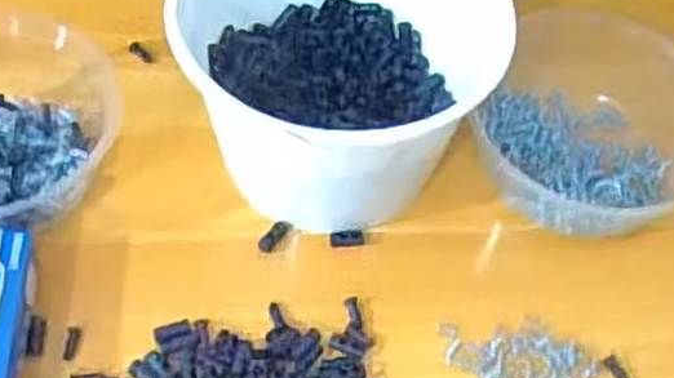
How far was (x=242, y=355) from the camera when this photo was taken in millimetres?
460

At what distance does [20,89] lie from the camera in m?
0.567

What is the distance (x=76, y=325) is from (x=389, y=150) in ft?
0.593

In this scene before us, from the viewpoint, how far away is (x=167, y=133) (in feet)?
1.781

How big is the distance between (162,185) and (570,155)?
23.3 cm

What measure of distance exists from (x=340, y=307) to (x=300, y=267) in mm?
32

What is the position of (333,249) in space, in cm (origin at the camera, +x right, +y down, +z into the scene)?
(-0.2, 3.2, 49.8)

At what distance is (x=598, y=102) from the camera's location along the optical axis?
545 mm

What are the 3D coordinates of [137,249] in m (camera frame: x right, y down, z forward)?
(-0.107, 0.033, 0.498)

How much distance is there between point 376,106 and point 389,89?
0.044 ft

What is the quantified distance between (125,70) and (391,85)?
164 millimetres

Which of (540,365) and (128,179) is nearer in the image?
(540,365)

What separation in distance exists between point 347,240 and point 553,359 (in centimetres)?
12.2

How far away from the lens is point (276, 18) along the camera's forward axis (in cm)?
53.6

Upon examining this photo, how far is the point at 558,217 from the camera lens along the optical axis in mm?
497

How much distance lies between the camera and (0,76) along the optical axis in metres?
0.567

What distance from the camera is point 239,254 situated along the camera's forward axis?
0.499m

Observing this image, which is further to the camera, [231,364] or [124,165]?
[124,165]

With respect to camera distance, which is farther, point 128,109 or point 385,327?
point 128,109

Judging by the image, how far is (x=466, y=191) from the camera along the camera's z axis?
1.803ft

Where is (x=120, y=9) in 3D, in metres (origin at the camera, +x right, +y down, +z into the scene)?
(-0.136, -0.113, 0.577)
